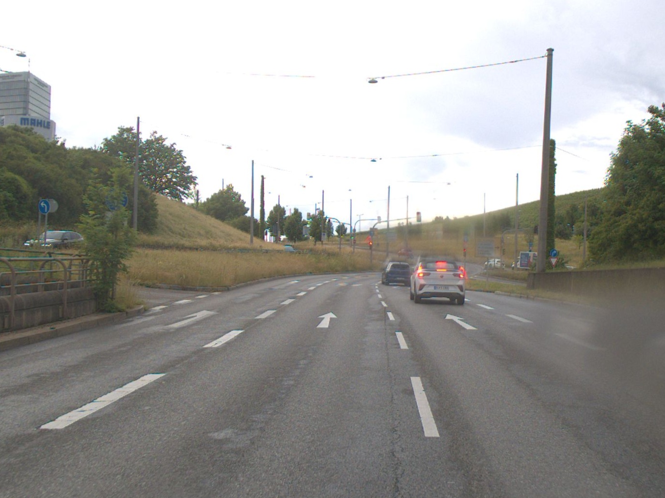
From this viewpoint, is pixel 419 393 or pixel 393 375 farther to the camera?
pixel 393 375

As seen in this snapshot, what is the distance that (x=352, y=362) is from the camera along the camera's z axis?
10904 mm

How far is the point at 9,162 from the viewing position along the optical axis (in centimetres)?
5980

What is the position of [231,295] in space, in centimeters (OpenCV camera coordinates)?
(-363, 160, 2836)

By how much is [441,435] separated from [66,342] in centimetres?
939

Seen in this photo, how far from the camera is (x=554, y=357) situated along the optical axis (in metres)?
11.5

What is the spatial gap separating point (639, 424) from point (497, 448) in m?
1.70

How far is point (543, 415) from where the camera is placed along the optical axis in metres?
7.33

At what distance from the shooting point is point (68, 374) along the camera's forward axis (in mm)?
10138

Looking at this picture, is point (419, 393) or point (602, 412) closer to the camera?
point (602, 412)

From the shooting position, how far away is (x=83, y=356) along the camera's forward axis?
11760 millimetres

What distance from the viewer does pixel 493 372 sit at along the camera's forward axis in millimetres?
9917

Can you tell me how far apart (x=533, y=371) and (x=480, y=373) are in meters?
0.69

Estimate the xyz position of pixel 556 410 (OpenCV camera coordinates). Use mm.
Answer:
(2186, 1502, 7537)

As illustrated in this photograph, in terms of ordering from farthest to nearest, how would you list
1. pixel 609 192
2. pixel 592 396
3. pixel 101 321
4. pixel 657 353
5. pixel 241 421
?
pixel 609 192
pixel 101 321
pixel 657 353
pixel 592 396
pixel 241 421

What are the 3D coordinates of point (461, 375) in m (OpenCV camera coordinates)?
(1.59, 1.50, 9.64)

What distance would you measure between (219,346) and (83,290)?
6280 mm

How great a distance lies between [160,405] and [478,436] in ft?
10.8

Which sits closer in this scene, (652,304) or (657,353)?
(657,353)

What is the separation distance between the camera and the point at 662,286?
882 inches

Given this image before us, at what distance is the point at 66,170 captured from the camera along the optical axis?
2628 inches

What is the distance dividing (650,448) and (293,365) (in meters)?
5.39

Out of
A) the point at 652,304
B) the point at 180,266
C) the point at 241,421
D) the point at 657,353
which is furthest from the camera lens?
the point at 180,266
